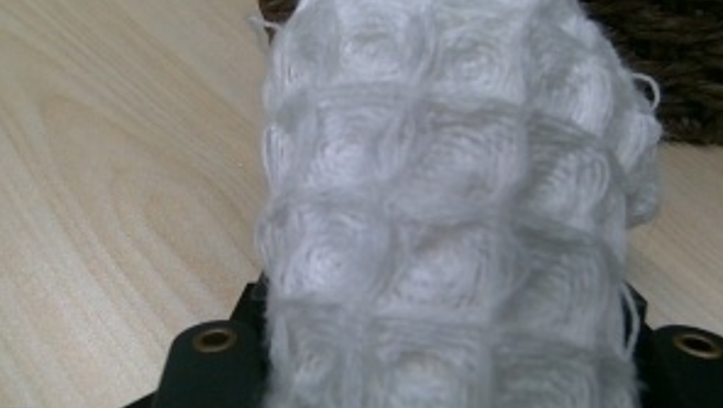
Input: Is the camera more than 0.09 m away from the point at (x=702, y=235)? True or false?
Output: true
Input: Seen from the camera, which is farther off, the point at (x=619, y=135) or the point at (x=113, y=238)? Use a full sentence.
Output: Of the two, the point at (x=619, y=135) and the point at (x=113, y=238), the farther is the point at (x=113, y=238).
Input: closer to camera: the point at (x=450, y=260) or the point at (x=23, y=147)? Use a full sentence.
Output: Comparing the point at (x=450, y=260) with the point at (x=23, y=147), the nearer to the camera is the point at (x=450, y=260).
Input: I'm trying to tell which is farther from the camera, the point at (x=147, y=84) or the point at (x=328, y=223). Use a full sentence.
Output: In this photo, of the point at (x=147, y=84) and the point at (x=328, y=223), the more distant one is the point at (x=147, y=84).
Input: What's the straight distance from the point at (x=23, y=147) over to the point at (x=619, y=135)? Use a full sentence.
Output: The real-world distance between the point at (x=23, y=147) and the point at (x=619, y=135) is approximately 0.154 m.
